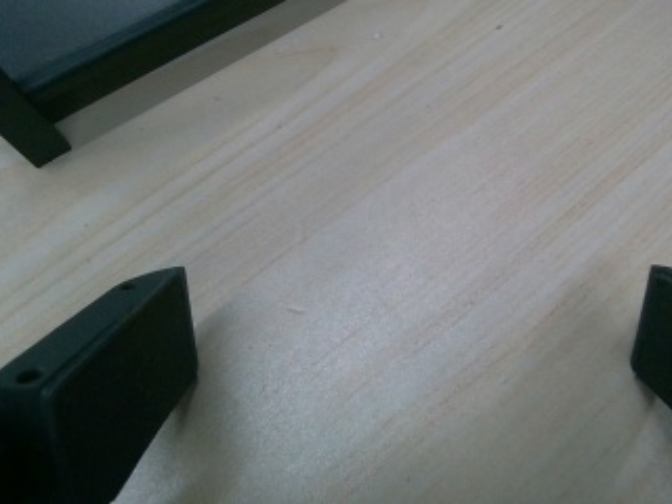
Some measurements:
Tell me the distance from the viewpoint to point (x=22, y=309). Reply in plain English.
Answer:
It's roughly 13.6 cm from the lens.
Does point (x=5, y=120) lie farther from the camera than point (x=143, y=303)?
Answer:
yep
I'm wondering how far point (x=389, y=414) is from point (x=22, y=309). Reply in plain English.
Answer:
It's about 10.8 cm.
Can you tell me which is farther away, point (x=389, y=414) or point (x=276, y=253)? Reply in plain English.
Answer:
I think point (x=276, y=253).
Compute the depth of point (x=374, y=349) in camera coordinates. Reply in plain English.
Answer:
The depth is 12.4 cm.
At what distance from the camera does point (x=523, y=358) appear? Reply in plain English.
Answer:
It's roughly 12.0 cm from the lens.
